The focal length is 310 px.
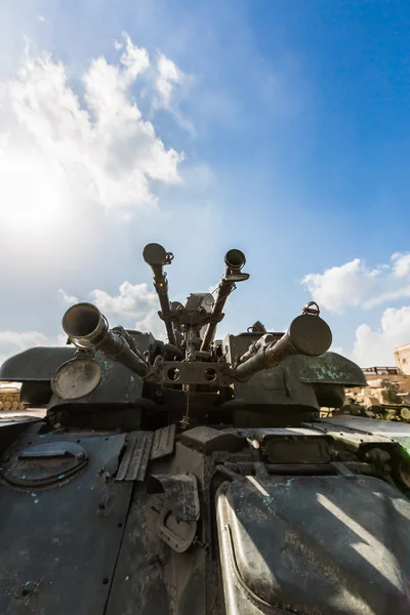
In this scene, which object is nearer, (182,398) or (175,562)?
(175,562)

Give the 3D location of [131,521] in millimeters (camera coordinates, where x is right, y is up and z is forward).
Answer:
(-665, -1940, 2828)

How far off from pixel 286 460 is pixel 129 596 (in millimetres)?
1605

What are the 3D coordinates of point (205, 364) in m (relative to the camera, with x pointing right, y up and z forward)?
(0.01, -0.64, 3.49)

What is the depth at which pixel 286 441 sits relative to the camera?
2902 millimetres

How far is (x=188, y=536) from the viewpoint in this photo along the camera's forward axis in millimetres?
2488

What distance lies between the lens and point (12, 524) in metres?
2.78

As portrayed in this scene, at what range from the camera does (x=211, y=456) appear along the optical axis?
2.93 metres

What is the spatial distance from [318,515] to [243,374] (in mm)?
1440

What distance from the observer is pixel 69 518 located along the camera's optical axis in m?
2.83

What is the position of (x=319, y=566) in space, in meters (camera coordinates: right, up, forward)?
(0.65, -1.47, 1.78)

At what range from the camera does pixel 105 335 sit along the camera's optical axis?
2312 mm

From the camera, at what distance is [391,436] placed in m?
3.24

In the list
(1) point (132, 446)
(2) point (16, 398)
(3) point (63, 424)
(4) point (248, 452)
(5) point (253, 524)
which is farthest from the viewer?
(2) point (16, 398)

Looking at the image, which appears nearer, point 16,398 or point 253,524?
point 253,524

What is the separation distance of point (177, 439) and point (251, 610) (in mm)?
2050

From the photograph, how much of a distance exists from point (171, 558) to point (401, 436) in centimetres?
255

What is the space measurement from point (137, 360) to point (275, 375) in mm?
2742

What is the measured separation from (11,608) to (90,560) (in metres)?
0.57

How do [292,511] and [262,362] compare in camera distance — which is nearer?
[292,511]

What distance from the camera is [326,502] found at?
222cm

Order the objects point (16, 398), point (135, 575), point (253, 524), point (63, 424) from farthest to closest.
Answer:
point (16, 398) → point (63, 424) → point (135, 575) → point (253, 524)

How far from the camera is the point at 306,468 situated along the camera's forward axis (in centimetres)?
273
